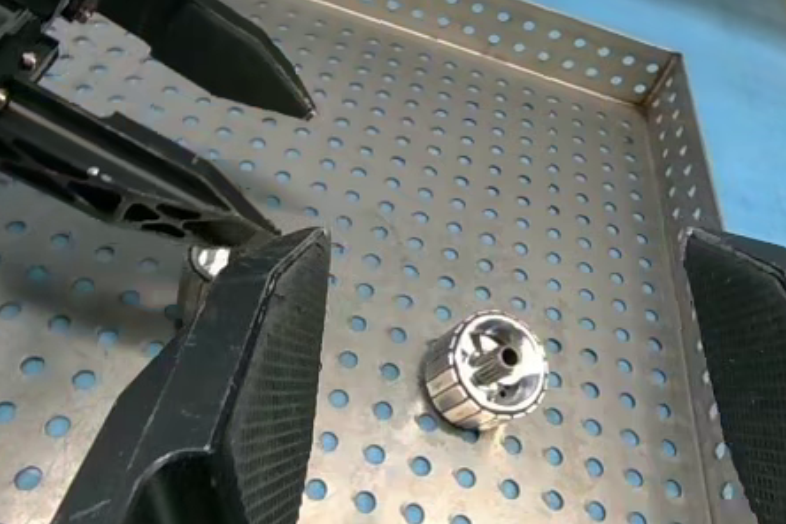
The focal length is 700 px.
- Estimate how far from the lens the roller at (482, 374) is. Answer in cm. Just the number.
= 22.3
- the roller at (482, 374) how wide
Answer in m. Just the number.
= 0.041
